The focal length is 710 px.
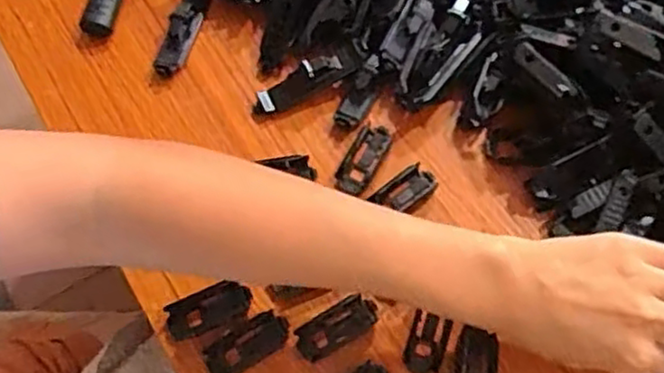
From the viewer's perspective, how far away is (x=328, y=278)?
13.34 inches

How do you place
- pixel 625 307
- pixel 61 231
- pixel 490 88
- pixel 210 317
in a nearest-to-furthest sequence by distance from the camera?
pixel 61 231
pixel 625 307
pixel 210 317
pixel 490 88

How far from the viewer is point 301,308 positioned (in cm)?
41.8

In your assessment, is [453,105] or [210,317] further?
[453,105]

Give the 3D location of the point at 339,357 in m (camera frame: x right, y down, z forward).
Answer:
(0.004, 0.098, 0.408)

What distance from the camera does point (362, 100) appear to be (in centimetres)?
46.8

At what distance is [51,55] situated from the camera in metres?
0.499

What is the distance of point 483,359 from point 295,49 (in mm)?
230

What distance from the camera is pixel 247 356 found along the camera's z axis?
0.408 m

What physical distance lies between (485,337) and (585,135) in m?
0.134

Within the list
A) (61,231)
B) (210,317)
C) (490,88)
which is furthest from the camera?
(490,88)

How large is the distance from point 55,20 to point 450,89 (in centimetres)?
27.9

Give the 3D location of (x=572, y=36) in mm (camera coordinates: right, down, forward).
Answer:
(150, -94, 443)

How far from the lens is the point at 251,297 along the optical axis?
0.420 m

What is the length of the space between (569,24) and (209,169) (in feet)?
0.861

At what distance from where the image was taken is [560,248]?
1.189 ft

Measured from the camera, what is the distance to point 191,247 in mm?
319

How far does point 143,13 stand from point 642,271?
1.192 feet

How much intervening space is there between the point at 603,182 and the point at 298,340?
0.668 feet

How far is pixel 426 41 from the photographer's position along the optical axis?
1.551 ft

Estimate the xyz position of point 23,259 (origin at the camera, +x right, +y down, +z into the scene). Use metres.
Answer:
(-0.132, 0.031, 0.304)

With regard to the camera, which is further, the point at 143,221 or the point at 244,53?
the point at 244,53

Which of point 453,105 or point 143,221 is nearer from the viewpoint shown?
point 143,221
